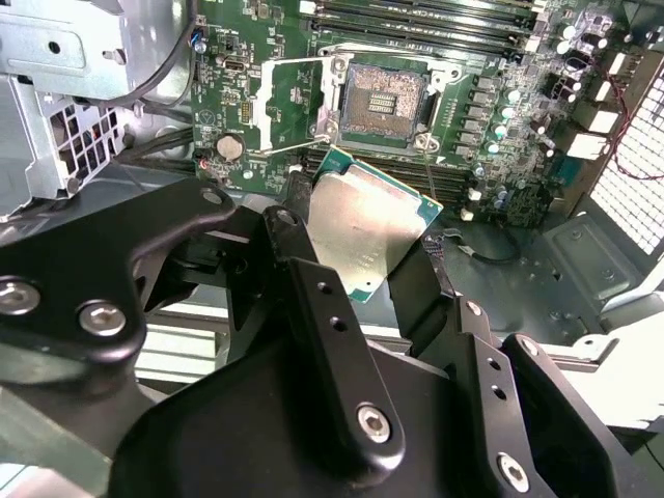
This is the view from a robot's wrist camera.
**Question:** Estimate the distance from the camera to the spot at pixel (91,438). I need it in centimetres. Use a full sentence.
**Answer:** The photo places the spot at pixel (91,438) at a depth of 5.6 cm.

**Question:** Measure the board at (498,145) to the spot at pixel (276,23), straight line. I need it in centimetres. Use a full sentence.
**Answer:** The Euclidean distance from the board at (498,145) to the spot at pixel (276,23) measures 19.0 cm.

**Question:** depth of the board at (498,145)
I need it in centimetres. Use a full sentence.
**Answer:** The board at (498,145) appears at a camera distance of 32.3 cm.

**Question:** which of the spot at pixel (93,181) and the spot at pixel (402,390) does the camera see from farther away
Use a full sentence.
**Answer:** Between the spot at pixel (402,390) and the spot at pixel (93,181), the one that lies farther from the camera is the spot at pixel (93,181).

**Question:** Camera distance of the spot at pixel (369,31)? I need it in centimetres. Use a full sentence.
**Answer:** Along the camera's viewing axis, the spot at pixel (369,31) is 27.8 cm out.

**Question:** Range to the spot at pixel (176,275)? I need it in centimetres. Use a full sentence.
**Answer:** From where the picture was taken, the spot at pixel (176,275) is about 10.2 cm away.

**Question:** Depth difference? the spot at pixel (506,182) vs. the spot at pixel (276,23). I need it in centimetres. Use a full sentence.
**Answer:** The spot at pixel (506,182) is farther from the camera than the spot at pixel (276,23) by 6.5 cm.

